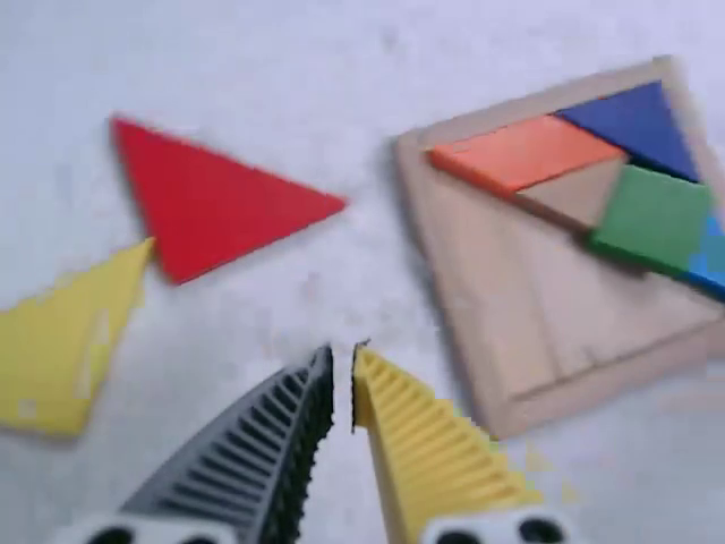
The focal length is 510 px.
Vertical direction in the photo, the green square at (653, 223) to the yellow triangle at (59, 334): down.
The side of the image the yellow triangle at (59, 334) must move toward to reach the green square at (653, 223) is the right.
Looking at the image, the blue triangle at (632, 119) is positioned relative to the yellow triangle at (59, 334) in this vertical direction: up.
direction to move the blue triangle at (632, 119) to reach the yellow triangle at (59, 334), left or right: left
